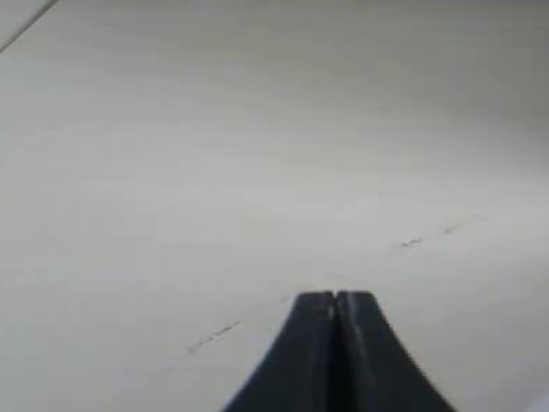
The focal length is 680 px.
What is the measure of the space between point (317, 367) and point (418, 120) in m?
0.395

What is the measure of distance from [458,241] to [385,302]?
2.41 inches

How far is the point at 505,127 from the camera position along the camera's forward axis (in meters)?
0.452

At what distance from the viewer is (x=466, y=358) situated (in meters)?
0.311

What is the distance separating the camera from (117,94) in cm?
52.2

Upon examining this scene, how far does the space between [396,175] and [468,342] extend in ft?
0.433

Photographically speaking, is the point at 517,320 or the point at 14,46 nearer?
the point at 517,320

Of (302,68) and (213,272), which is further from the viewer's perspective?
(302,68)

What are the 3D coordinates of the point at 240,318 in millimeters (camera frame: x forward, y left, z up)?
(342, 16, -56)

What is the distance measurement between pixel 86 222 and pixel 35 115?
139 mm

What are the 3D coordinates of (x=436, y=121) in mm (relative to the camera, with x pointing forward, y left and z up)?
(462, -113, 58)

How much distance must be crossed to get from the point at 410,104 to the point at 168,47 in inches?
8.62

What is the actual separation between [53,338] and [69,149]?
0.164m

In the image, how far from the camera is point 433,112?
1.554ft

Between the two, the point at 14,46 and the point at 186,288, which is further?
the point at 14,46

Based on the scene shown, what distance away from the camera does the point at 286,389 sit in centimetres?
8.5

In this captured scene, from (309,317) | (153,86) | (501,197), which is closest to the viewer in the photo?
(309,317)

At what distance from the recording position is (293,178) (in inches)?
16.76

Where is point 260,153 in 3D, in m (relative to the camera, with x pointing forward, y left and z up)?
(0.449, 0.010, 0.035)

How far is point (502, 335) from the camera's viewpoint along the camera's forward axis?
0.319 m

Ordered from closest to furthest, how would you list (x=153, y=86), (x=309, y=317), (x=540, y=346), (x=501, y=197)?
1. (x=309, y=317)
2. (x=540, y=346)
3. (x=501, y=197)
4. (x=153, y=86)

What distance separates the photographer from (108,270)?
37.6 centimetres

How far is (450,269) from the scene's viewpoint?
355mm
